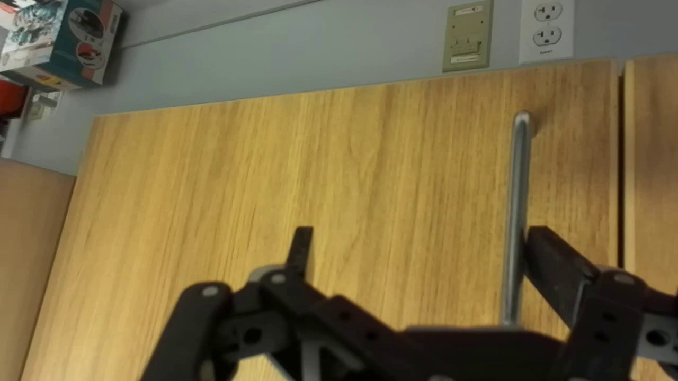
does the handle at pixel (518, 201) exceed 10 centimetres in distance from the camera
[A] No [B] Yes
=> B
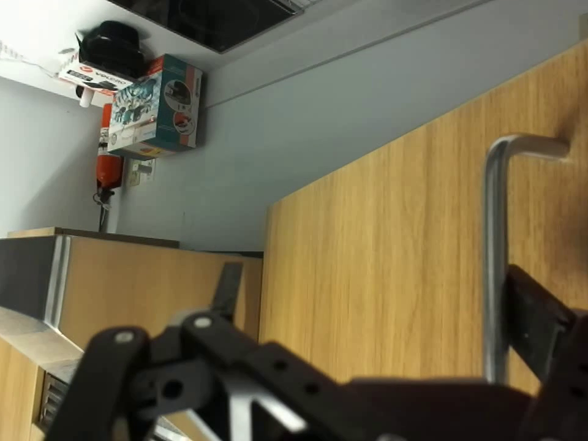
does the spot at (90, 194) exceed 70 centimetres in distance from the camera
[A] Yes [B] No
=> A
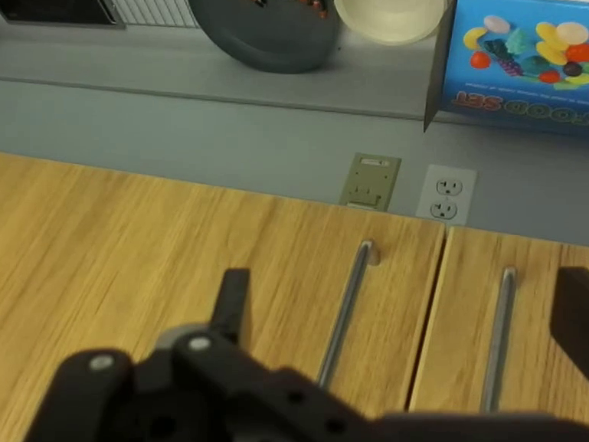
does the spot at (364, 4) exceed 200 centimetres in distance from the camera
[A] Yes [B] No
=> B
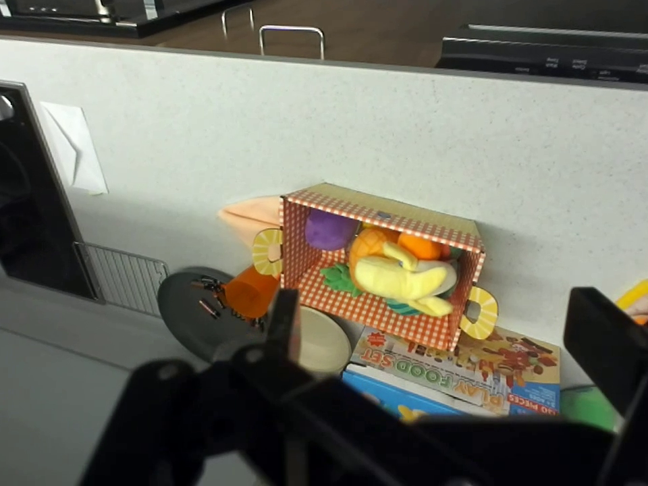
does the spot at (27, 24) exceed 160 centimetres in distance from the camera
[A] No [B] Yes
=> A
